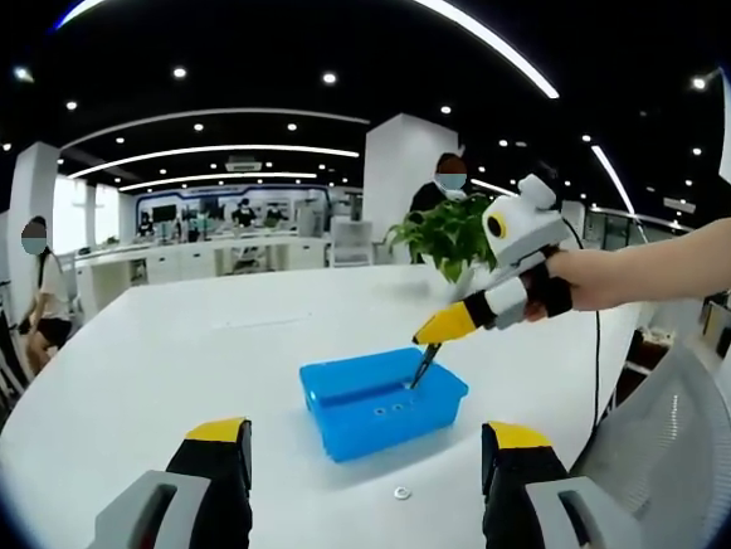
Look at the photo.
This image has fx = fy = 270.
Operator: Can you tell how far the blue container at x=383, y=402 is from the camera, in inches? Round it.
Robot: 12 inches
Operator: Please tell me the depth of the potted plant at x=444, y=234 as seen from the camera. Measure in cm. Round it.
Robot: 73 centimetres
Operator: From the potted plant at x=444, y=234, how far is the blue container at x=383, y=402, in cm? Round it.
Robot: 55 centimetres
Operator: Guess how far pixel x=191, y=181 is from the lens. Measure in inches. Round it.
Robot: 173 inches
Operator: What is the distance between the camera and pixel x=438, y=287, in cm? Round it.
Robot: 94 centimetres
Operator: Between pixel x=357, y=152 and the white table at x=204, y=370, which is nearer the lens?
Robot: the white table at x=204, y=370
